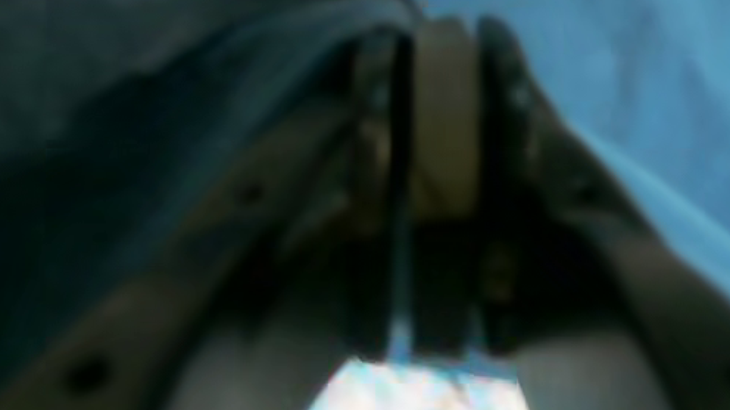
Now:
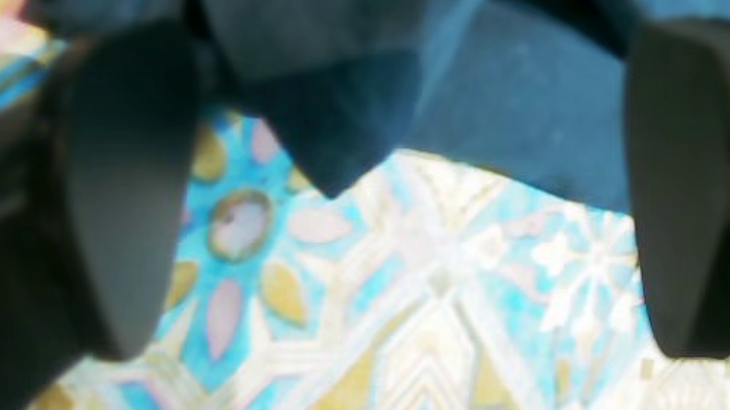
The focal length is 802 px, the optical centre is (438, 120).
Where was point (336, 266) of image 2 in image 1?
out of view
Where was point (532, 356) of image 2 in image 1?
out of view
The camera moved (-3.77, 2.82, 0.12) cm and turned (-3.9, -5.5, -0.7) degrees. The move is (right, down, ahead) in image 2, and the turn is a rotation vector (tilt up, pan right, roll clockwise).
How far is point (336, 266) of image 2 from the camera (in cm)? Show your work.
In image 1: out of view, so can't triangulate
Depth by eye ≈ 19.6 cm
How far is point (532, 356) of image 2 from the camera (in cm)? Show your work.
In image 1: out of view, so can't triangulate
Depth by eye ≈ 23.9 cm
